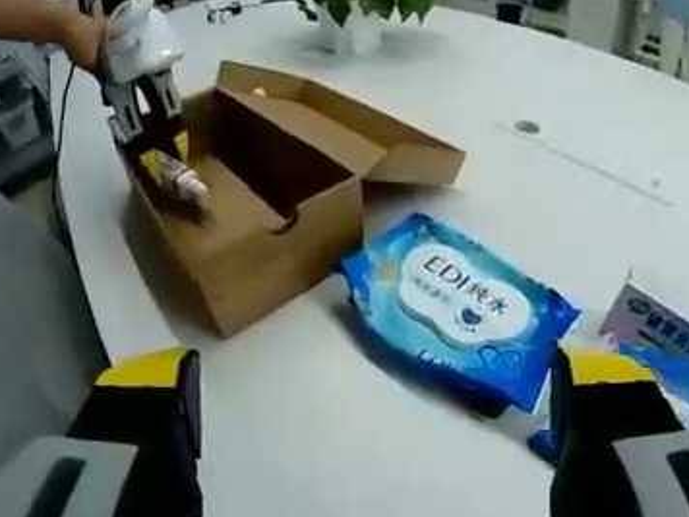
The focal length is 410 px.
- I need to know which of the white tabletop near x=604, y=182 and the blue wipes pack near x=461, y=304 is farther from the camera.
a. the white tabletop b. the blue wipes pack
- a.
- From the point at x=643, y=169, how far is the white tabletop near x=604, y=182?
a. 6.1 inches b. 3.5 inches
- b.
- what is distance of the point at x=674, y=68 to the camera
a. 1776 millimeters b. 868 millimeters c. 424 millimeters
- a.
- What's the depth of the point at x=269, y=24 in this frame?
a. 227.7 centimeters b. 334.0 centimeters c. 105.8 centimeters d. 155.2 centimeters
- c.
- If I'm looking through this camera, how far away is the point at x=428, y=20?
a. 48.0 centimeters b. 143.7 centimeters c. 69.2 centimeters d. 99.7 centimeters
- d.
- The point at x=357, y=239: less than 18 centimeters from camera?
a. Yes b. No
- b.
